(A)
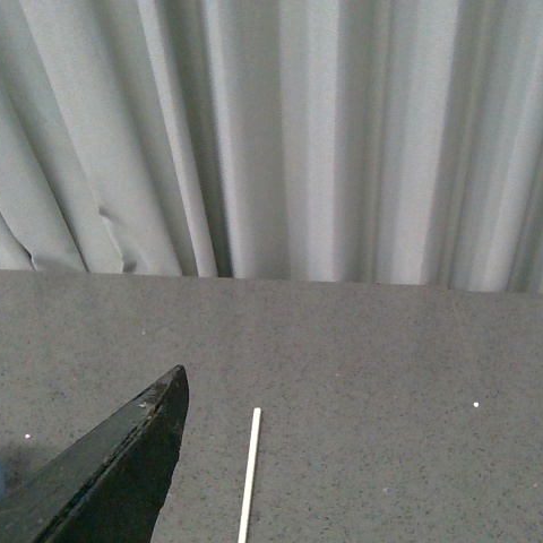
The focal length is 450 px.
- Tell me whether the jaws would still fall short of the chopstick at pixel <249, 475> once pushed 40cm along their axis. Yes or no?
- no
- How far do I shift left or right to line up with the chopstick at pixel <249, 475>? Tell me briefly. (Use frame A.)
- Should be 7.7cm to the left.
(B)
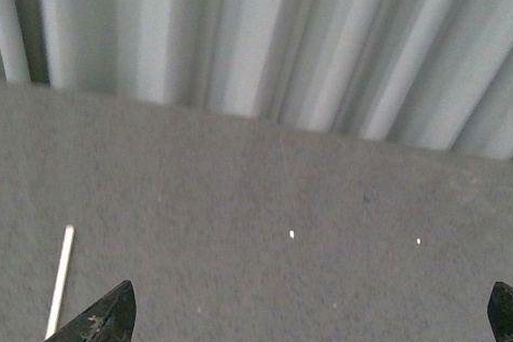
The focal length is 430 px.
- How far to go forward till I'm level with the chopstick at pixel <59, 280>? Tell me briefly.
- Approx. 20.6cm.
